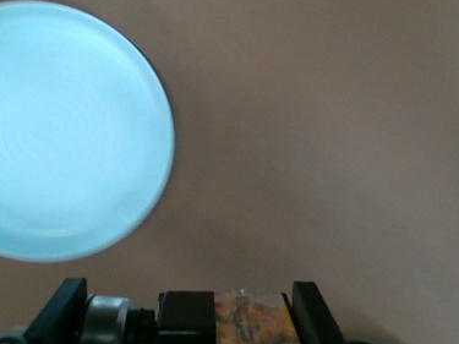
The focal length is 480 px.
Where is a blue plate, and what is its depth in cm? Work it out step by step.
Location: (33, 132)
Edge pixels: (35, 1), (35, 260)
Apparent size = 260 - 1 = 259 px
Actual size ≈ 18.6 cm
Distance = focal length × actual size / apparent size = 480 × 18.6 / 259 = 34.5 cm
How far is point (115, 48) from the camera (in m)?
0.33
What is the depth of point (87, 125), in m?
0.34
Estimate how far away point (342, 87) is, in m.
0.37
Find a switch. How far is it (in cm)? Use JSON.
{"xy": [234, 339], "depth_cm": 13.2}
